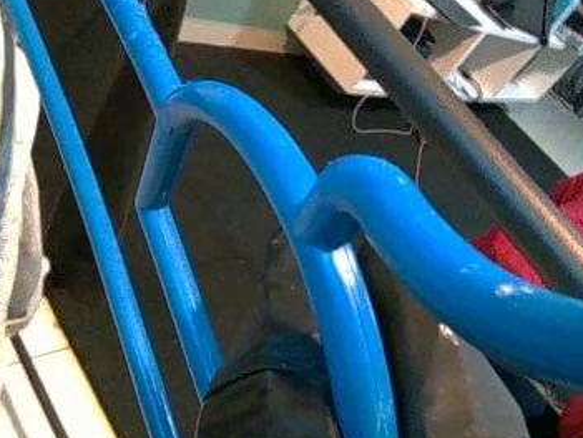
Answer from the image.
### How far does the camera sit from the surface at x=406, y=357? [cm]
7.0

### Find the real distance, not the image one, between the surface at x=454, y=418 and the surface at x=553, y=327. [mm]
13

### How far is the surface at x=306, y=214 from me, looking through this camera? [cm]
7.0

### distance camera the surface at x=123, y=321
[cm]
17.4

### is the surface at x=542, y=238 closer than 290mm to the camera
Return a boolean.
true

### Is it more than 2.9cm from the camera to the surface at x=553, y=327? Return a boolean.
true

